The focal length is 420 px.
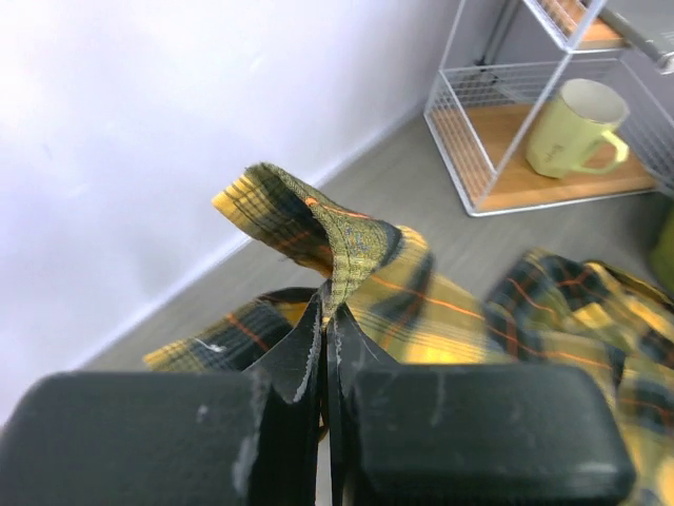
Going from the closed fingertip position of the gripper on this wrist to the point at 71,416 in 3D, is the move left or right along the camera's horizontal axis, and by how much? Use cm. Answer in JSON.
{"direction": "left", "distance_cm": 1.7}

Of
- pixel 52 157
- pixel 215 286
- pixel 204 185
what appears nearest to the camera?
pixel 52 157

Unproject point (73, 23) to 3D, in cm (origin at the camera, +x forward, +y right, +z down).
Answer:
(22.6, -14.6, -12.8)

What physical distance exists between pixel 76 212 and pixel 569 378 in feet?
1.134

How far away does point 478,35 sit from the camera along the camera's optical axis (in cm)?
66.5

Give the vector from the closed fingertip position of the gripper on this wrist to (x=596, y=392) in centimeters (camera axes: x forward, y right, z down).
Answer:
(-11.5, 2.5, -0.7)

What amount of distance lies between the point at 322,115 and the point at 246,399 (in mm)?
477

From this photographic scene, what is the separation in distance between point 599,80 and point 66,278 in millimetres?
792

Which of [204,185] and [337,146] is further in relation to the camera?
[337,146]

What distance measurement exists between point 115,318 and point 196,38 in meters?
0.285

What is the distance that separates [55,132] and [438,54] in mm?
534

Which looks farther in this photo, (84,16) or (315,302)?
(84,16)

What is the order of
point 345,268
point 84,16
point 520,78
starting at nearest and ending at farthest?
point 345,268 → point 84,16 → point 520,78

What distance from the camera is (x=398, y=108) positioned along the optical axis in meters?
0.618

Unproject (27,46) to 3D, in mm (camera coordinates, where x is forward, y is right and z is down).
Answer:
(216, -164, -110)

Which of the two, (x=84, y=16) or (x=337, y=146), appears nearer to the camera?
(x=84, y=16)

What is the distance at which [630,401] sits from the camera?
405mm

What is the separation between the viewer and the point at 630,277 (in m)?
0.488

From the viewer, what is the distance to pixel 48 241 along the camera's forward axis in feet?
0.987

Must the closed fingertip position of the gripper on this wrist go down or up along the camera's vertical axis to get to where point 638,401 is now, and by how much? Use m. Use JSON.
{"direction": "down", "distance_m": 0.126}

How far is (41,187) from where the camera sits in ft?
0.887

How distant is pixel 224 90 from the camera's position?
34.0cm

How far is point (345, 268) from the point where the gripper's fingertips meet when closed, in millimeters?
23

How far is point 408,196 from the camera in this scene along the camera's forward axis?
0.563m

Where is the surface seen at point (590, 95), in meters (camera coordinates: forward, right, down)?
(0.509, 0.314, -0.199)

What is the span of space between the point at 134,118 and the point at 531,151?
19.80 inches

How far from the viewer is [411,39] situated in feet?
1.714
